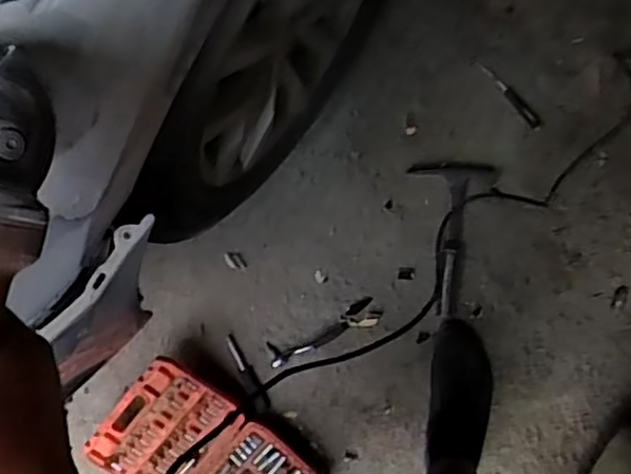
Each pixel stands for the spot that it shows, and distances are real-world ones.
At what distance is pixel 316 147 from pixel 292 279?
0.791ft

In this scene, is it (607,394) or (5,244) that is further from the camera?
(607,394)

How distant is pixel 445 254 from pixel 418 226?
7.6cm

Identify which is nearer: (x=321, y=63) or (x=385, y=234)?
(x=321, y=63)

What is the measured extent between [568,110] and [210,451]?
85.6 cm

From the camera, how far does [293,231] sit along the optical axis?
1.22 meters

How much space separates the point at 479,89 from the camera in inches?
45.20

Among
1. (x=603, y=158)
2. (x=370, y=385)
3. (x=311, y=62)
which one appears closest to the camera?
(x=311, y=62)

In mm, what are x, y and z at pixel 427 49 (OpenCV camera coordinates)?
(191, -318, 1144)

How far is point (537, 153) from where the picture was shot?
3.674ft

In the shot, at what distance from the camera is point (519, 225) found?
117.0 centimetres

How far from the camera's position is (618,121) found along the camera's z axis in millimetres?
1068

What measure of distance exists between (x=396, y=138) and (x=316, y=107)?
0.15 meters

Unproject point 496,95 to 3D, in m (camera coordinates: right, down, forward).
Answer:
(0.308, -0.241, 1.149)

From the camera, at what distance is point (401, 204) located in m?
1.19

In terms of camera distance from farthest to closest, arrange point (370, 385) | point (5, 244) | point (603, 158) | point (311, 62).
point (370, 385), point (603, 158), point (311, 62), point (5, 244)

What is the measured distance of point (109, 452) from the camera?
120.2 centimetres

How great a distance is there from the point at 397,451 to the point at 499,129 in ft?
1.97

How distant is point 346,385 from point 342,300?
0.16m

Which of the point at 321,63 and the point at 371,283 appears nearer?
the point at 321,63

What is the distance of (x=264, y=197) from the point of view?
1.22m

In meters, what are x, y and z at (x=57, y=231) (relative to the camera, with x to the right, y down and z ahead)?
(-0.203, -0.004, 0.533)

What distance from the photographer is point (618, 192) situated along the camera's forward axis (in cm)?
111.6
